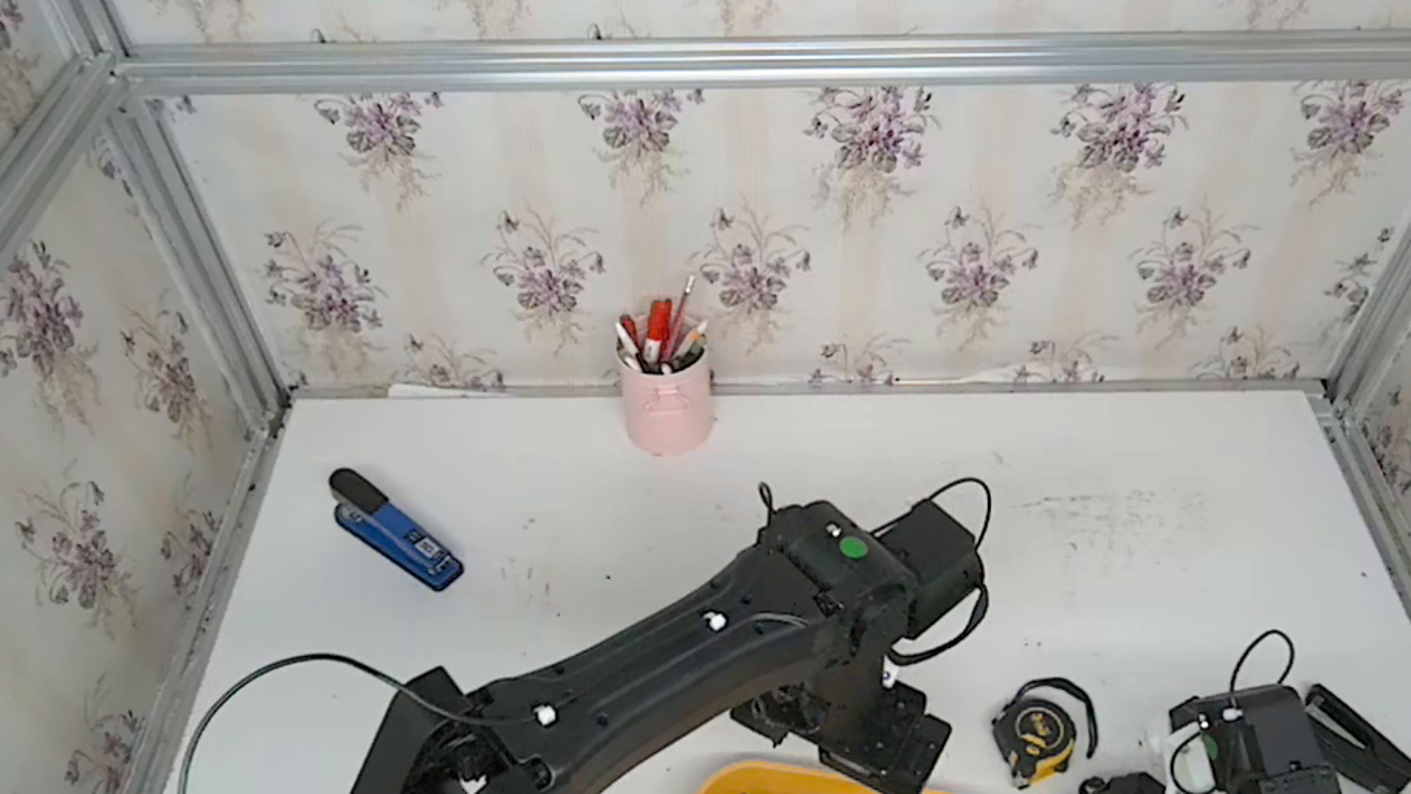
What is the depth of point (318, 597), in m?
1.069
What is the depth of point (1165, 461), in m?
1.191
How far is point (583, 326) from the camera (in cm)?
120.6
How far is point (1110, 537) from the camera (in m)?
1.109
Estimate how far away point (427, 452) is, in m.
1.226
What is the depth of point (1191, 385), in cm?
127.1
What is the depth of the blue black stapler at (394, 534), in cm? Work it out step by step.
Opposite edges: (327, 484), (460, 584)
Physical span ~ 16.0 cm
Span in pixels = sqrt((460 - 327)**2 + (584 - 484)**2) = 166 px
Focal length ~ 1130 px
Depth = focal length * physical span / span in pixels = 1130 * 16.0 / 166 = 108.9 cm
